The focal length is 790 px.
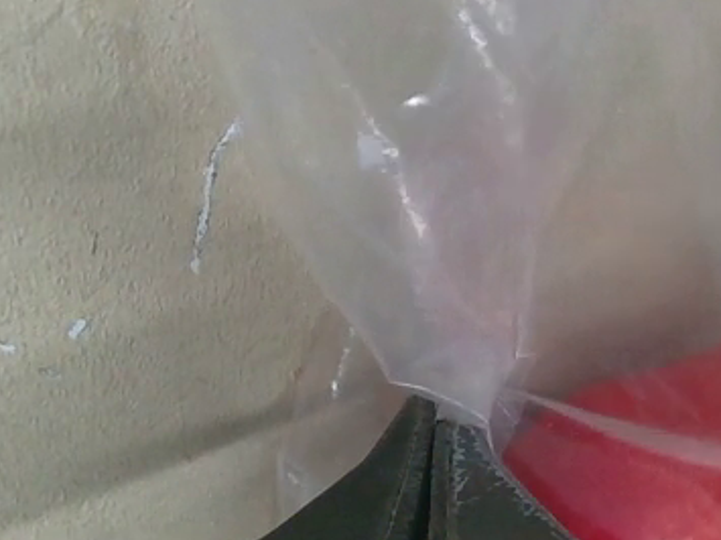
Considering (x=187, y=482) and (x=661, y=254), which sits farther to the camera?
(x=661, y=254)

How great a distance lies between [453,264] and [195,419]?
0.055 metres

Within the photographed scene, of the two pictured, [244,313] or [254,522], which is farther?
[254,522]

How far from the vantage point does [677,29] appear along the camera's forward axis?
0.500ft

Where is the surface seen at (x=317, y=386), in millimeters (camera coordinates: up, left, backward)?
(-22, 8, -152)

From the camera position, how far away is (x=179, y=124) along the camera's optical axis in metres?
0.121

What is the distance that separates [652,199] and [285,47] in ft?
0.289

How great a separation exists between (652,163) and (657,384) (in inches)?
1.87

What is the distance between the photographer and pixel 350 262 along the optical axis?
0.144 m

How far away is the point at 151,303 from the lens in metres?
0.132

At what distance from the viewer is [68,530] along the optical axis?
0.144 m

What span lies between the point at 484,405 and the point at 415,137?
5.6cm

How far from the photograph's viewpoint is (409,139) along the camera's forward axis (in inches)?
5.47

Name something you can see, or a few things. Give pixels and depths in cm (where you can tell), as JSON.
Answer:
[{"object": "clear zip-top bag", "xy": [594, 88]}, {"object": "red apple", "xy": [697, 445], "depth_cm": 14.7}]

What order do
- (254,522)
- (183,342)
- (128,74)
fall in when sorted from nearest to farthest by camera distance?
1. (128,74)
2. (183,342)
3. (254,522)

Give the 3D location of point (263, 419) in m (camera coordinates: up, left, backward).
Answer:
(-0.028, 0.018, -0.151)

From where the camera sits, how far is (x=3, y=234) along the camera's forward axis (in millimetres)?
119

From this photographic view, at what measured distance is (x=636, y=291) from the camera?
0.563 ft
